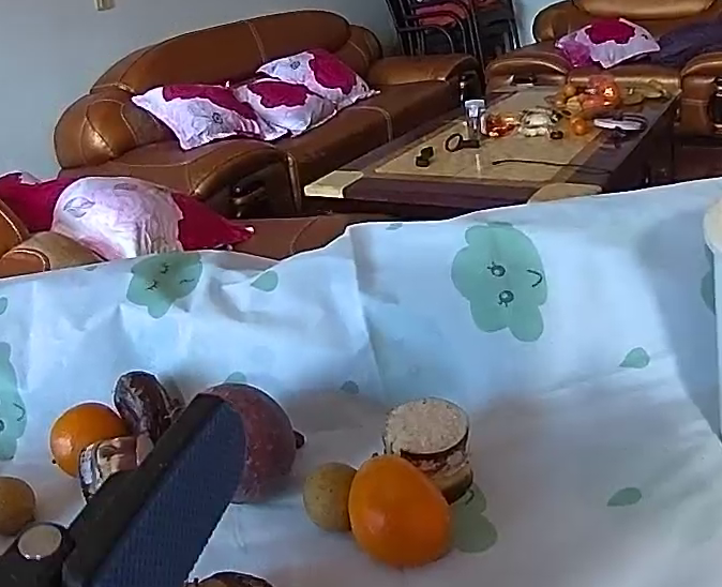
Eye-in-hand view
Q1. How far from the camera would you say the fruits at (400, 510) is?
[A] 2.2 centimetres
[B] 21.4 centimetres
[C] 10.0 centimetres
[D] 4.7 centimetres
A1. B

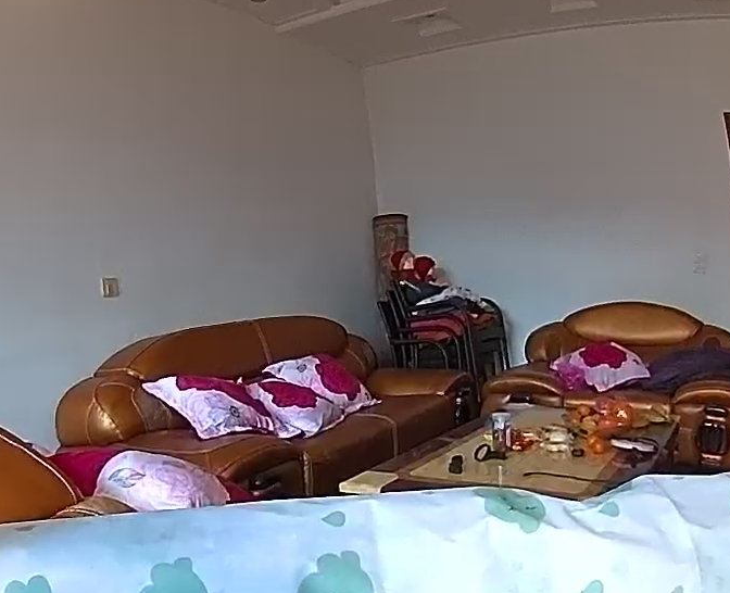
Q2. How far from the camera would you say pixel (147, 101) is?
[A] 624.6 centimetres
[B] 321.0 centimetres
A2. B

